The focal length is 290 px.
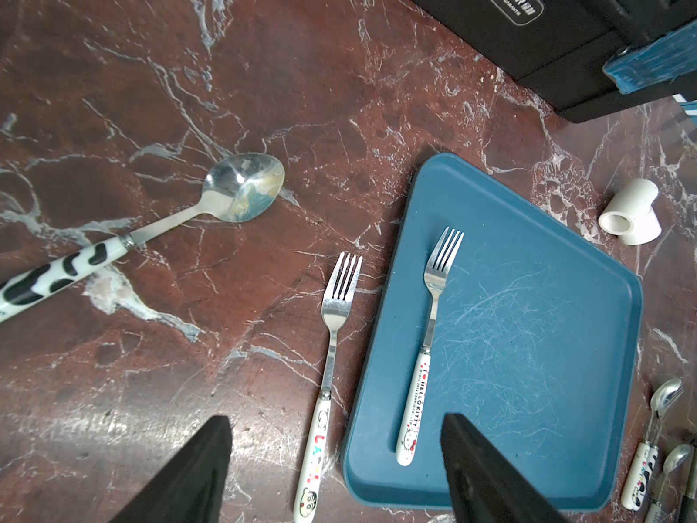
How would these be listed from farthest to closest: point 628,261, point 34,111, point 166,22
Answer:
point 628,261 > point 166,22 > point 34,111

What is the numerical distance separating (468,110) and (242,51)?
0.203 metres

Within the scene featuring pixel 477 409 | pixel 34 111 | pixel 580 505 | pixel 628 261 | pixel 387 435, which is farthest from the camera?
pixel 628 261

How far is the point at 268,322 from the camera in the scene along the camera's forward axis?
0.654 ft

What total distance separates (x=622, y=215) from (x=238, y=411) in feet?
1.453

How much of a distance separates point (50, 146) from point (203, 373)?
0.144 meters

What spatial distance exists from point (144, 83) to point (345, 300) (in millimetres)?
180

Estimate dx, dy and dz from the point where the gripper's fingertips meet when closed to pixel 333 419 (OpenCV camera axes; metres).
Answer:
(-0.007, 0.062, 0.126)

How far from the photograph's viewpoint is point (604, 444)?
375 mm

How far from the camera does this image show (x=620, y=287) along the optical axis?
392mm

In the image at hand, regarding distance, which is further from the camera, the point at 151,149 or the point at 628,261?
the point at 628,261

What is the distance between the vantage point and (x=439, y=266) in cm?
25.2

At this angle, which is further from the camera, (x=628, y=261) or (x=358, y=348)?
(x=628, y=261)

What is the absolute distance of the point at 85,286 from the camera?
0.155 metres

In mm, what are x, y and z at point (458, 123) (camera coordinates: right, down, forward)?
(100, -119, 274)

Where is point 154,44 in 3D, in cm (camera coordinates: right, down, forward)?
(-11.6, -12.1, 16.9)

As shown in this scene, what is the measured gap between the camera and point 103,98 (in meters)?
0.158

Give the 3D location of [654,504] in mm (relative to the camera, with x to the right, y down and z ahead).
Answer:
(441, 330, 444)

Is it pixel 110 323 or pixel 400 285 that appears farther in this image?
pixel 400 285

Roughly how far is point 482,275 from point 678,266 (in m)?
0.430

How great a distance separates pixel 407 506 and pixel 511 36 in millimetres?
373

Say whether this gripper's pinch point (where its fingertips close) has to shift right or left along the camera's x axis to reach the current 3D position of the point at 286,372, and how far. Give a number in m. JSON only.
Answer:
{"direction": "left", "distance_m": 0.040}

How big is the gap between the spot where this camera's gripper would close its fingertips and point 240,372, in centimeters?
11.9

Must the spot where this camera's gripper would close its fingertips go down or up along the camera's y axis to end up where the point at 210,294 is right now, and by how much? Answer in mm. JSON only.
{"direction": "up", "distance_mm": 30}

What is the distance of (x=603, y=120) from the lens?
0.380 meters

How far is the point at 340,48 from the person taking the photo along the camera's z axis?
22.2 cm

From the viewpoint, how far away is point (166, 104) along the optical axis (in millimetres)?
172
